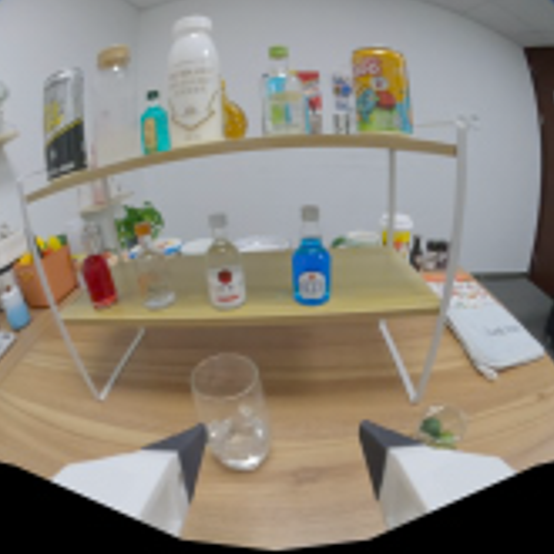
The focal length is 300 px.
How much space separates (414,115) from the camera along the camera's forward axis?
5.682 ft

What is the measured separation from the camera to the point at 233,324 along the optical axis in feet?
0.977

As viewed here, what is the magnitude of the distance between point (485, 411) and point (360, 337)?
0.852 feet

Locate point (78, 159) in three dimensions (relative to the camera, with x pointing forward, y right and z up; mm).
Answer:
(256, -223, 136)

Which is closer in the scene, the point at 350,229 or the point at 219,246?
the point at 219,246

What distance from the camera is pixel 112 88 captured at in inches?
8.45

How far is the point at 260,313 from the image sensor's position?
0.297m

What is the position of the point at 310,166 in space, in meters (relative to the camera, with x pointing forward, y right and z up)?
(1.942, 0.234, 0.776)

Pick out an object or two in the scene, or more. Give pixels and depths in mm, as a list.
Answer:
- blue bottle (310, 270): 287 mm
- red label (226, 277): 289 mm
- red bottle (99, 280): 310 mm
- two-tier shelf (253, 146): 224 mm
- worktop (320, 488): 254 mm
- large white bottle (196, 75): 210 mm

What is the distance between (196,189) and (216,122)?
1931 mm

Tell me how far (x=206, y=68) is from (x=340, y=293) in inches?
10.79

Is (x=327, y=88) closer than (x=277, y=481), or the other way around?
(x=277, y=481)

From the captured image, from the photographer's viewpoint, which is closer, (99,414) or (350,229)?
(99,414)

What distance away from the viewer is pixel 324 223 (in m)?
2.110

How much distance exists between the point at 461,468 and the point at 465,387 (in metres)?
0.387

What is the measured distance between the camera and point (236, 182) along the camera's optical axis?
200.3cm

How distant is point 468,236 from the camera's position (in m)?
2.089

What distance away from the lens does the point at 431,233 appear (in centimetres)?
209.8
